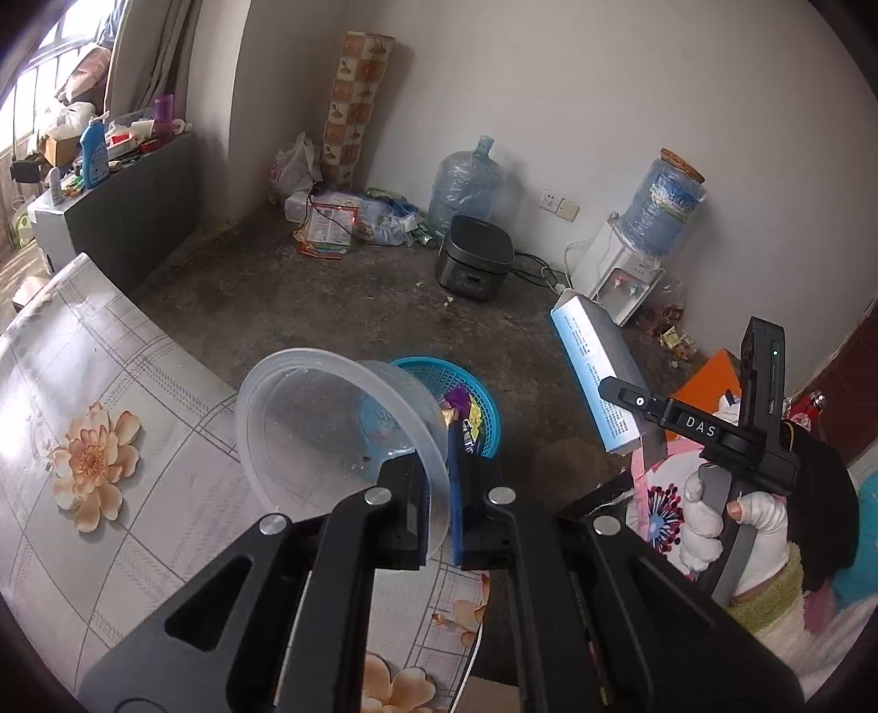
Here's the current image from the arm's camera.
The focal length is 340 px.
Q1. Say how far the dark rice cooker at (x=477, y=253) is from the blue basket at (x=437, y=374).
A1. Approximately 525 mm.

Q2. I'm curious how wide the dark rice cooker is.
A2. I'd estimate 232 mm.

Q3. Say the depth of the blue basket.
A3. Somewhere near 682 mm.

